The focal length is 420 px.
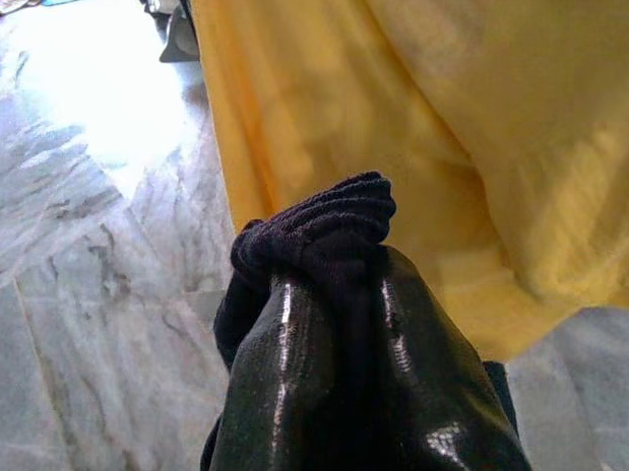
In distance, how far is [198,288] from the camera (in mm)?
869

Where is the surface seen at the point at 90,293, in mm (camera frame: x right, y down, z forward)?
(-492, 128, 896)

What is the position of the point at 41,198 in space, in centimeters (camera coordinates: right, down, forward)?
(-73.3, -10.0, 108.9)

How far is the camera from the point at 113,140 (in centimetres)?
119.4

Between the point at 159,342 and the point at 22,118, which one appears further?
the point at 22,118

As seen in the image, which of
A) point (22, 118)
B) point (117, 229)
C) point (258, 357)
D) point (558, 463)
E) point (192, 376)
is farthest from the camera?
point (22, 118)

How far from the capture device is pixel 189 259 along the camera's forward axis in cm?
91.5

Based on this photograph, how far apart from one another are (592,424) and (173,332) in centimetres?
75.6

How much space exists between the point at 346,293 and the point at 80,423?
2.848ft

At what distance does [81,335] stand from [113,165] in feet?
1.634

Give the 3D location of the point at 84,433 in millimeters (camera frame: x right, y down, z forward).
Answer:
(-414, 358, 733)

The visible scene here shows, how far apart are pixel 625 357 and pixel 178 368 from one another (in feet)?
2.616

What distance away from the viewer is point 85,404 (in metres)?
0.762

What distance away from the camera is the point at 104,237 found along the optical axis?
3.223 ft

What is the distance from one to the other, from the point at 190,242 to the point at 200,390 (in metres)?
0.340

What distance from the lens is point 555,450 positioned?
0.629 metres

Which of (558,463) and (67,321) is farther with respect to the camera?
(67,321)

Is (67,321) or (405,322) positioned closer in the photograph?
(405,322)

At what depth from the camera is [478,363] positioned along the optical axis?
0.063 meters

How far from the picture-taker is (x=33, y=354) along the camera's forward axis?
2.730 feet

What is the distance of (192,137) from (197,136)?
1.5cm

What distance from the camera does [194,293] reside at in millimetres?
863

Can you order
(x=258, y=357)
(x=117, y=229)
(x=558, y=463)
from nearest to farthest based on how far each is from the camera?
(x=258, y=357) < (x=558, y=463) < (x=117, y=229)
